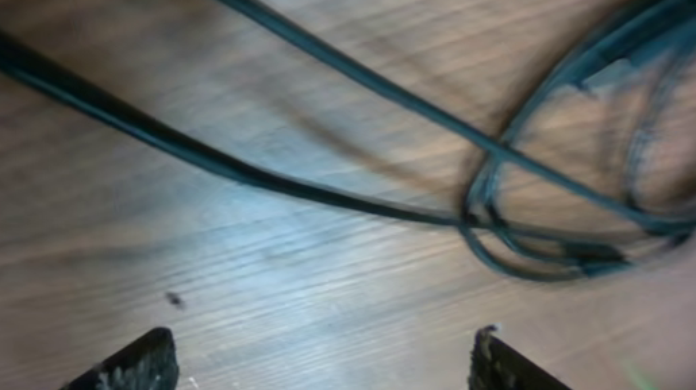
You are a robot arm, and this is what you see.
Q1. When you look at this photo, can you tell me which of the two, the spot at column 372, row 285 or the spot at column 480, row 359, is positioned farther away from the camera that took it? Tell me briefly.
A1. The spot at column 372, row 285 lies farther out.

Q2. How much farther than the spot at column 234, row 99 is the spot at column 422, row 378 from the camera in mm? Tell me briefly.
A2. The gap is 111 millimeters.

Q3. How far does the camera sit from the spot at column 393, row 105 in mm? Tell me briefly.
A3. 130 millimeters, roughly.

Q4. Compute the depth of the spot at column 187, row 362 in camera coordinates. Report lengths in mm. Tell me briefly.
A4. I'd say 167 millimeters.

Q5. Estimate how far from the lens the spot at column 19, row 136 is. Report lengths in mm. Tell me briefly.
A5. Estimated at 103 millimeters.

